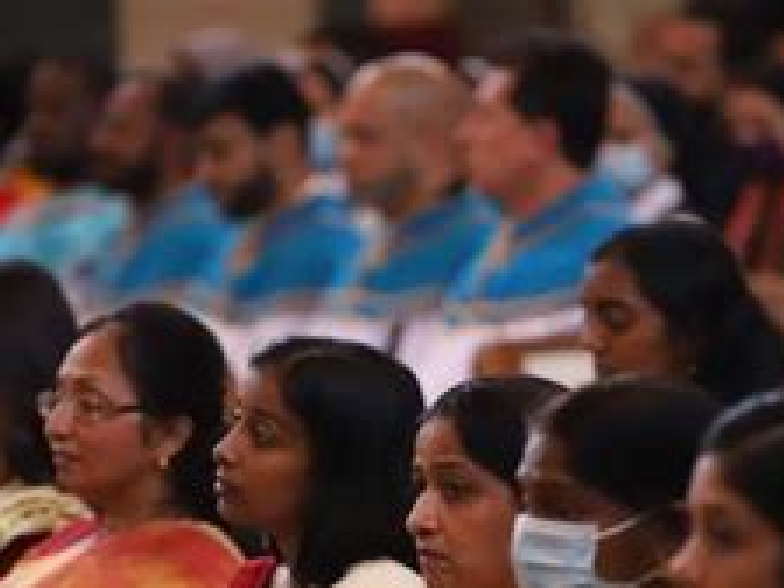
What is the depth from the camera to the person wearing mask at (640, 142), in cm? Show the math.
Edges: (612, 84), (678, 209)
Actual size across the line of sight ≈ 36.8 cm
Apparent size = √((678 - 612)² + (209 - 84)²) = 141 px
Focal length ≈ 5660 px
Depth = focal length · actual size / apparent size = 5660 · 36.8 / 141 = 1477.2 cm
